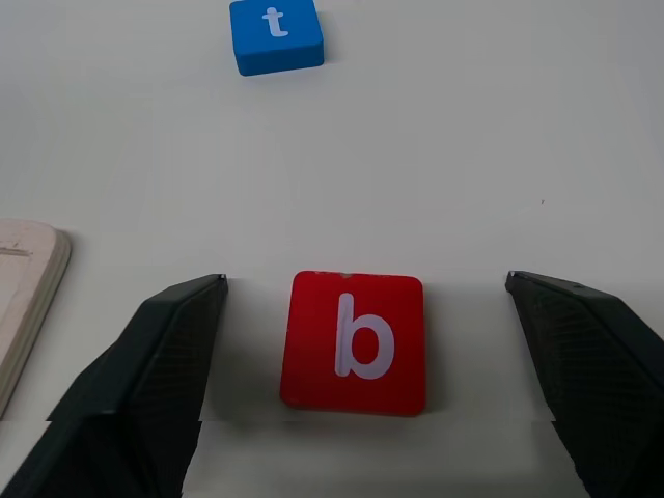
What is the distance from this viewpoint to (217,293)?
9.3cm

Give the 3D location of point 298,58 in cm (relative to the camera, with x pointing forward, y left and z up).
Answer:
(15.0, 1.1, 7.0)

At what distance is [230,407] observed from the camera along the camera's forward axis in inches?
3.74

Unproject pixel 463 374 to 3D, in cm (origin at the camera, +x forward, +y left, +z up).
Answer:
(9.9, -3.3, -3.1)

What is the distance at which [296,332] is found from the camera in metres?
0.09

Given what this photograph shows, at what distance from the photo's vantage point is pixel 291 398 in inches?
3.49

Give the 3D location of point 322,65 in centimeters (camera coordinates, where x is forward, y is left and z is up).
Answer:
(15.5, 0.2, 6.9)

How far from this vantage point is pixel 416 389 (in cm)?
8.9

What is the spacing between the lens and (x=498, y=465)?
0.293 feet

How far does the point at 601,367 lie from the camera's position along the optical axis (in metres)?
0.07

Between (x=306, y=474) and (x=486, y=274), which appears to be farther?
(x=486, y=274)

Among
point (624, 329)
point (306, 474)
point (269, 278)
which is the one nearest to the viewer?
point (624, 329)

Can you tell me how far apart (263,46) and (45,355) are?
118mm

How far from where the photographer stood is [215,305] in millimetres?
90

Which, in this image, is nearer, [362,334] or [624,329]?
[624,329]

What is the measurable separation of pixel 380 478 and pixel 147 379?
56mm

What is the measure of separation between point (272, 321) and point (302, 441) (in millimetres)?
30

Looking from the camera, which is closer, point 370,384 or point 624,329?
point 624,329

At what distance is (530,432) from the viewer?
0.09m

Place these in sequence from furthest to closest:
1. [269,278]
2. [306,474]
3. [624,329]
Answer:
[269,278]
[306,474]
[624,329]

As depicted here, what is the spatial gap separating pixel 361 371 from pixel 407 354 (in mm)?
11

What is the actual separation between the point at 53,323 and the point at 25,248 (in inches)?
0.87

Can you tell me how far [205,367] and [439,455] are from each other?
5.5 centimetres
